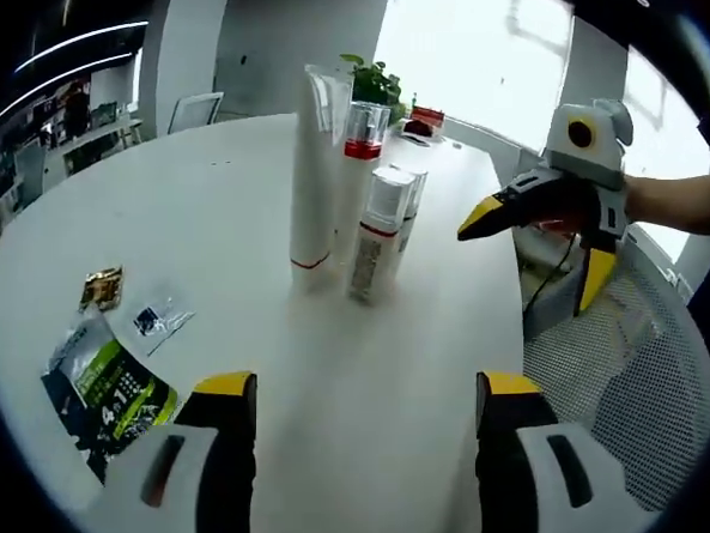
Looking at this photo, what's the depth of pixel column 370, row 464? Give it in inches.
It's roughly 5 in from the lens.
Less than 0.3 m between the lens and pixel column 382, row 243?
Yes.
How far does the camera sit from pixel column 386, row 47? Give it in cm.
Roughly 176 cm.
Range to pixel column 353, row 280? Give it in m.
Pixel column 353, row 280 sits about 0.22 m away.
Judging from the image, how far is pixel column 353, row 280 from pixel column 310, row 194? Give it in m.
That's roughly 0.09 m.
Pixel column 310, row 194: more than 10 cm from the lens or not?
Yes.
